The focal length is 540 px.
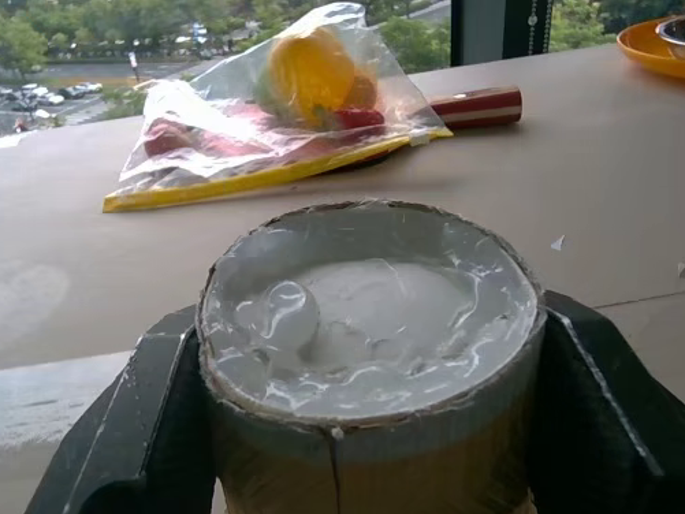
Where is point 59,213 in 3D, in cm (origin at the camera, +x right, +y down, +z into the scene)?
(-20.0, -3.1, 37.4)

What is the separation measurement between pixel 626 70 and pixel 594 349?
51.3cm

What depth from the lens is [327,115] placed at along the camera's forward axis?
38.6 centimetres

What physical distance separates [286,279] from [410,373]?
0.094ft

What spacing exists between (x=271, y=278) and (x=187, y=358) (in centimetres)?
1.9

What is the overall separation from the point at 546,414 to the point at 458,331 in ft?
0.06

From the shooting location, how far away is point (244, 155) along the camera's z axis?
1.244 ft

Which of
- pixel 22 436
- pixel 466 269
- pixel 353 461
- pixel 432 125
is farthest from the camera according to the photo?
pixel 432 125

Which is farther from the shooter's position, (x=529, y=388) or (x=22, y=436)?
(x=22, y=436)

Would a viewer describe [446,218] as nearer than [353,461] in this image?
No

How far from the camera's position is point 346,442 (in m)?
0.06

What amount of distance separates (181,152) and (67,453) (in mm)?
345

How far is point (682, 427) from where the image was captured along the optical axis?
0.06 metres

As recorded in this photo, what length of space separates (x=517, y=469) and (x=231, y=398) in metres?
0.04

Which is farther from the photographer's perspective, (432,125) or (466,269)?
(432,125)

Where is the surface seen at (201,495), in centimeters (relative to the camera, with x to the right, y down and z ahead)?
(-2.0, 3.4, 7.5)

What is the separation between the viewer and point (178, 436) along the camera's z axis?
0.07m

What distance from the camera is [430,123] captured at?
362 millimetres

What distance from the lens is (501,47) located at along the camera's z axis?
2.591ft

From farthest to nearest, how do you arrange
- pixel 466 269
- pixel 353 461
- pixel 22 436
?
pixel 22 436 → pixel 466 269 → pixel 353 461

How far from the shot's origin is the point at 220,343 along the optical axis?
74 mm

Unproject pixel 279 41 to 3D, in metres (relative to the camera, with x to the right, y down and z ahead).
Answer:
(-0.044, -0.153, 0.388)

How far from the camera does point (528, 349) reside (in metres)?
0.07
